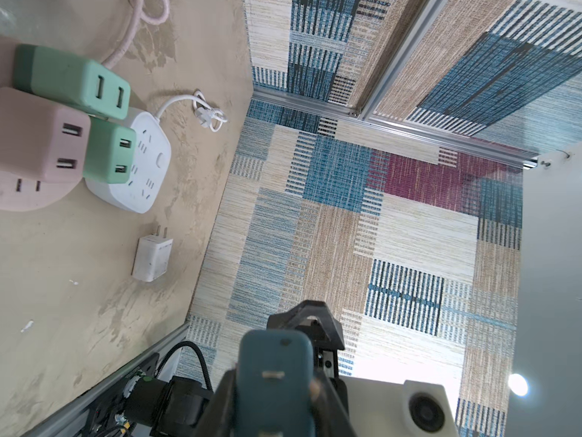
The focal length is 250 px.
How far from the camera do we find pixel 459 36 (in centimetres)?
53.7

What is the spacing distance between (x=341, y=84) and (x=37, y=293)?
31.11 inches

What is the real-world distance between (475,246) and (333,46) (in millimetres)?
698

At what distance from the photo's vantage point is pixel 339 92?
31.25 inches

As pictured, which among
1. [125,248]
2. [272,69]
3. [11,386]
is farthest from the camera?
[272,69]

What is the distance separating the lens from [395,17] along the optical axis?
0.537 m

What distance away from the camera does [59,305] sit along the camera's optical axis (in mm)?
247

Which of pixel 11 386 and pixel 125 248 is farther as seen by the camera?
pixel 125 248

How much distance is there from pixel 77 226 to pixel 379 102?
76.9cm

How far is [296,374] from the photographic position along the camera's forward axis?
8.7 centimetres

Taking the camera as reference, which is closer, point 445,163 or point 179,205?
point 179,205

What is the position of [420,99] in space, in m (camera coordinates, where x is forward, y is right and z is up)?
(0.729, 0.362, 0.316)

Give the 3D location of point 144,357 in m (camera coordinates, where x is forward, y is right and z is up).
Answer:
(0.481, -0.285, -0.250)

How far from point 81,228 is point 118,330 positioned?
0.638ft

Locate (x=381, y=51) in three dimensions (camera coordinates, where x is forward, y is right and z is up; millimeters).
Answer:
(624, 219, 383)

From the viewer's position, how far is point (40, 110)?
0.119 meters

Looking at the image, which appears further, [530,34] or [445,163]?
[445,163]

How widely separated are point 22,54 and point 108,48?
0.377ft

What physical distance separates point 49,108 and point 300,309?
17.8 cm

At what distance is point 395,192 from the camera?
84.4cm

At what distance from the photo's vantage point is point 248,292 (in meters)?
0.773

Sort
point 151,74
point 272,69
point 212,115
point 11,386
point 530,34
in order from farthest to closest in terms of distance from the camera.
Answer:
point 272,69 → point 530,34 → point 212,115 → point 151,74 → point 11,386

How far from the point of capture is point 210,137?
0.544m
